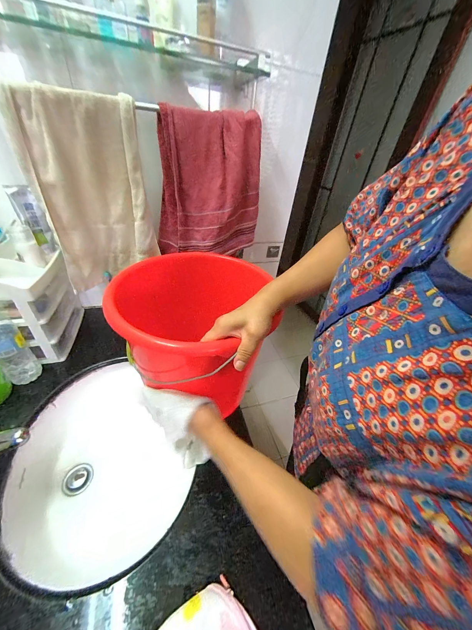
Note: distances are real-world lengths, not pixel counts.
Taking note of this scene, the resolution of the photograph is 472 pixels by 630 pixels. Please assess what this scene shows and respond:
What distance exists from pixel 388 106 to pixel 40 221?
5.403 feet

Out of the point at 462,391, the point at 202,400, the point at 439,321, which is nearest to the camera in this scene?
the point at 462,391

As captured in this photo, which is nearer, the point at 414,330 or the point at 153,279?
the point at 414,330

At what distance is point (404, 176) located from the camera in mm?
257

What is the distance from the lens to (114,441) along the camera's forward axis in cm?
60.9

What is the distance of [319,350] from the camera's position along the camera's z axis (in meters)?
0.305

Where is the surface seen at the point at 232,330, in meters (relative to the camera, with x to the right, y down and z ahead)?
(-0.006, 0.021, 0.317)

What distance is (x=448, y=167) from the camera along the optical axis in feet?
0.624

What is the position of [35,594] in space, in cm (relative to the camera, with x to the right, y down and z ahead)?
(-28.1, 38.9, 33.0)

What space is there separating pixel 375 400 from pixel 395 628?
0.416ft

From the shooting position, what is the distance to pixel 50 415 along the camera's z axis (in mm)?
605

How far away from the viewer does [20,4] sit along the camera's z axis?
0.375 metres

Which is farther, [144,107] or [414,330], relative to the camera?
[144,107]

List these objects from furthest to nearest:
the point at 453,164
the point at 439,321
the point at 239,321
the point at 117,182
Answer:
the point at 117,182
the point at 239,321
the point at 453,164
the point at 439,321

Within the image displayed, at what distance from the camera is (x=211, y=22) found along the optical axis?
0.409 meters

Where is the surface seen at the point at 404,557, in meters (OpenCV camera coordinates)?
(0.096, 0.138, 0.135)

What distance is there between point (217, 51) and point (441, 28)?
123.8 centimetres

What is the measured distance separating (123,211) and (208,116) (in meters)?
0.297

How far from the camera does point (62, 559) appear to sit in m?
0.440

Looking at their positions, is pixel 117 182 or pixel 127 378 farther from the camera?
pixel 127 378

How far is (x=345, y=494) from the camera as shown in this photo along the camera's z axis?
195 mm

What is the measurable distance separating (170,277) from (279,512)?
1.496ft

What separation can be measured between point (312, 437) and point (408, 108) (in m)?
1.647
